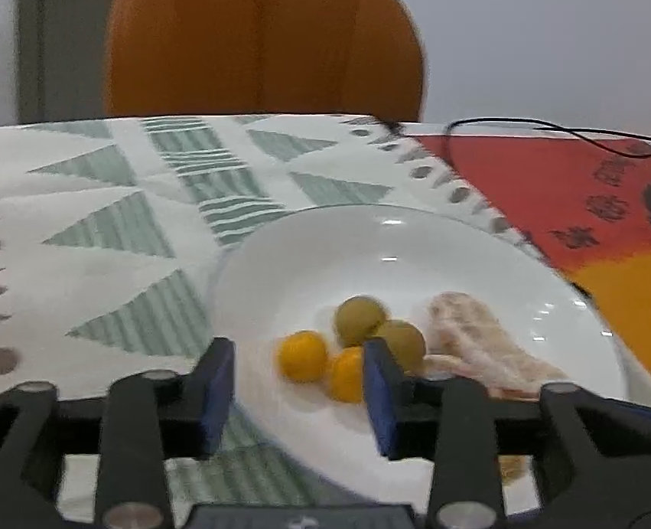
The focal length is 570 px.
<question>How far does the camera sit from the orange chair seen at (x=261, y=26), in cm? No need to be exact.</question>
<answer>75 cm</answer>
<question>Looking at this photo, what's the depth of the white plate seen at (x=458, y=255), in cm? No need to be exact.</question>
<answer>34 cm</answer>
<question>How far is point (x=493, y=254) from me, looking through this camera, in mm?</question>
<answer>336 mm</answer>
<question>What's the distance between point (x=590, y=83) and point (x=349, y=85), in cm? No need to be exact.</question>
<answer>44 cm</answer>
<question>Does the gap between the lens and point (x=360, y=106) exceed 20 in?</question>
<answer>yes</answer>
